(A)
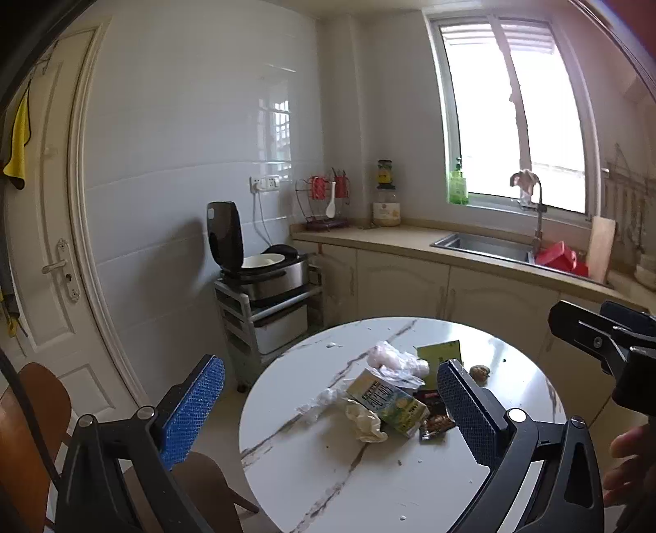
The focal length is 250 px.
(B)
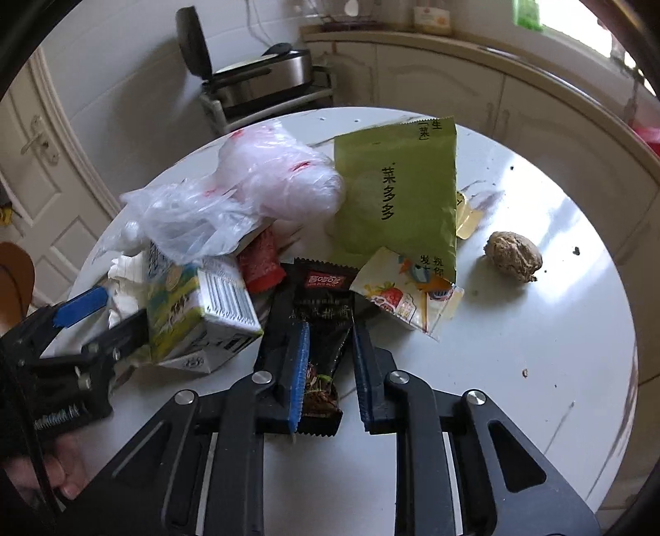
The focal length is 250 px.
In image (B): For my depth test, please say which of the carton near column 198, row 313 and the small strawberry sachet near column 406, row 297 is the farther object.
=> the small strawberry sachet
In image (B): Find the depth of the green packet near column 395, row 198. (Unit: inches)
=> 5.1 inches
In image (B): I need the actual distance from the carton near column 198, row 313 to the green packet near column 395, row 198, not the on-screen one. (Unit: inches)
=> 4.4 inches
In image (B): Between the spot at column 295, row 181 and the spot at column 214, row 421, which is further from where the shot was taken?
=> the spot at column 295, row 181
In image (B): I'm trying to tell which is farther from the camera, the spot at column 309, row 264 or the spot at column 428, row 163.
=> the spot at column 309, row 264
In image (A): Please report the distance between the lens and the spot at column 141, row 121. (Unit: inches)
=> 34.4 inches
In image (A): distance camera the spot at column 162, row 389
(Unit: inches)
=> 47.5 inches
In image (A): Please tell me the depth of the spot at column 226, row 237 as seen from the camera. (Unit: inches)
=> 44.1 inches
